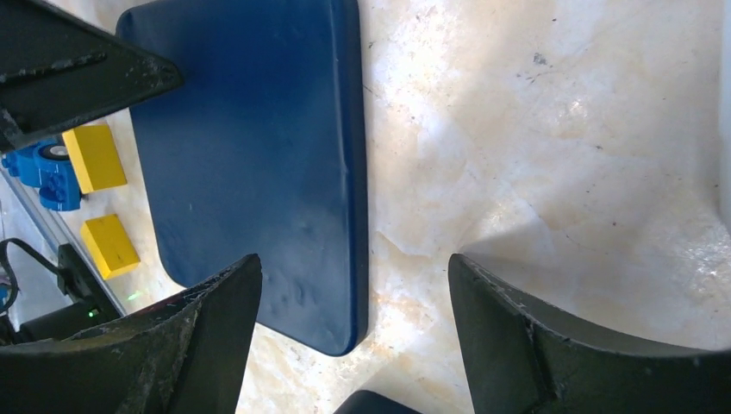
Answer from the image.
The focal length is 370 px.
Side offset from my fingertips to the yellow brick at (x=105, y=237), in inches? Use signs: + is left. 8.7
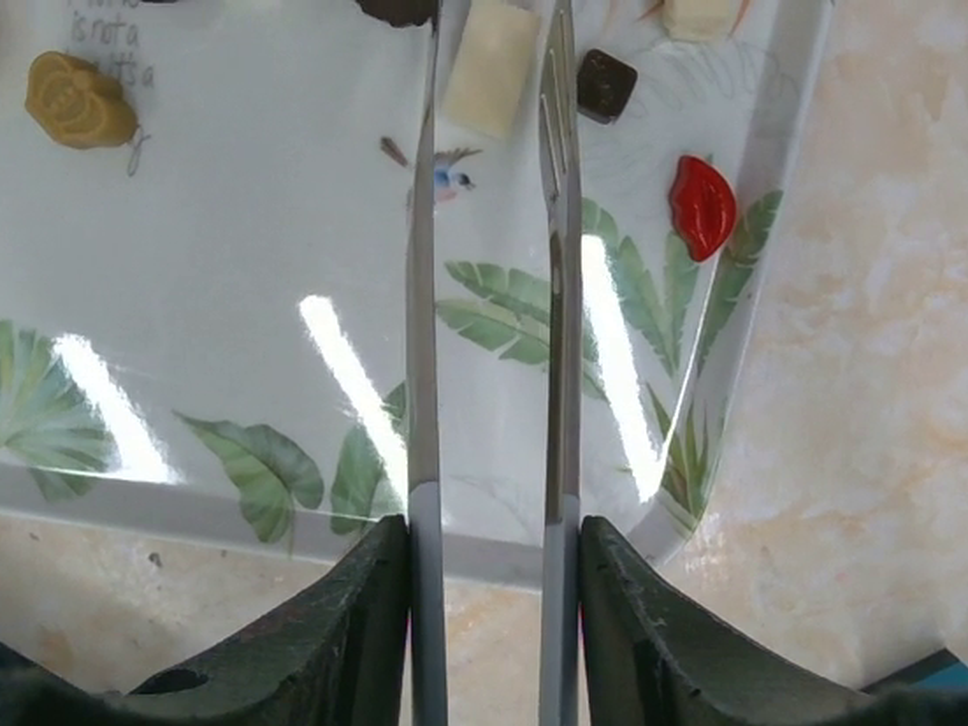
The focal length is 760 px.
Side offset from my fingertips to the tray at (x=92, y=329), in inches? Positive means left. 5.4
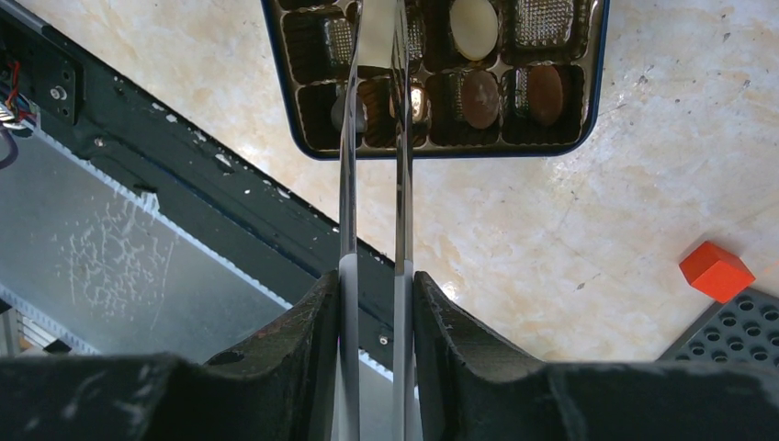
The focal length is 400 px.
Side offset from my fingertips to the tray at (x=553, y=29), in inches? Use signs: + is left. -3.9
